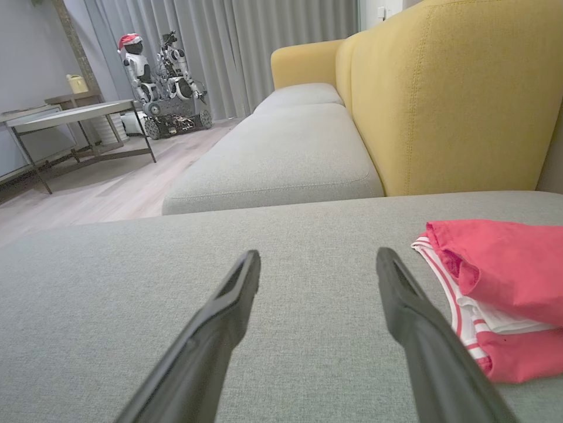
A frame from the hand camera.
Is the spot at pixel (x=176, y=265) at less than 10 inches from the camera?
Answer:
no
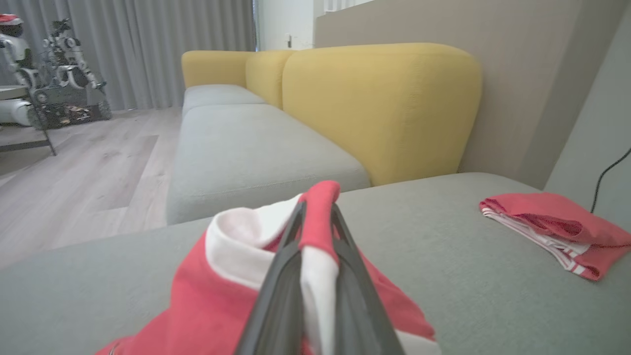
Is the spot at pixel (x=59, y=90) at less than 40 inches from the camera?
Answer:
no
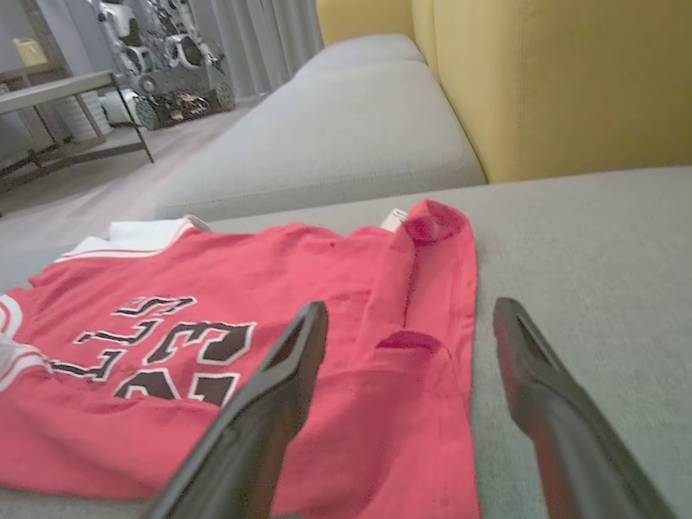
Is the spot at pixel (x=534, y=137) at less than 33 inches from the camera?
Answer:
yes
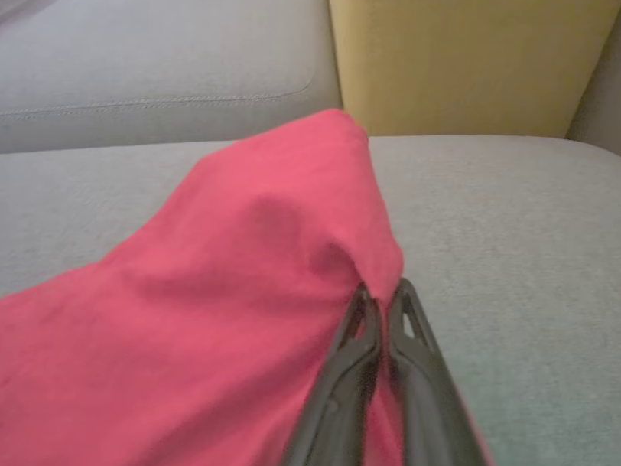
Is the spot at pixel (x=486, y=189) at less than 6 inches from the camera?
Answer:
no
